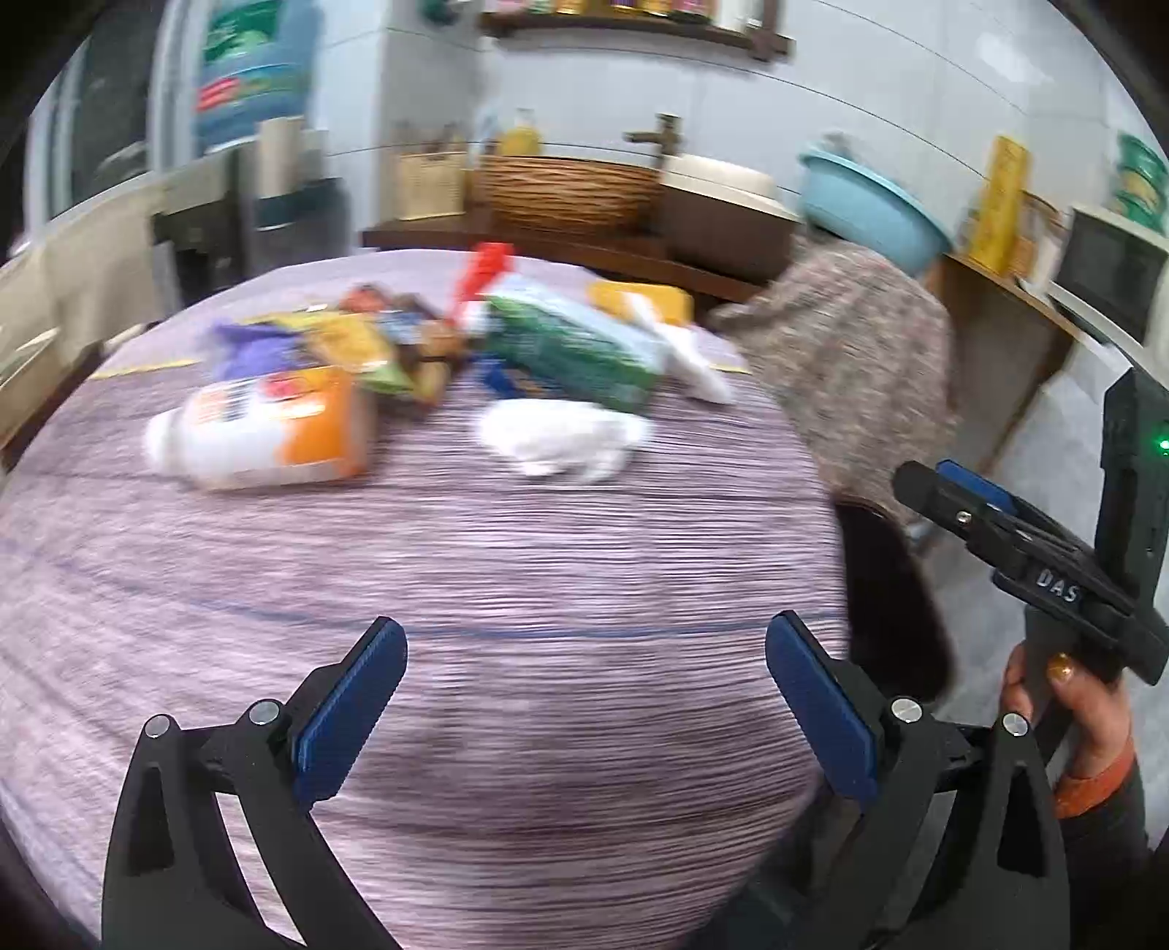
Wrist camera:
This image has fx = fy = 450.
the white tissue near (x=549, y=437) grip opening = 0.039 m
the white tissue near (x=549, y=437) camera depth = 0.228 m
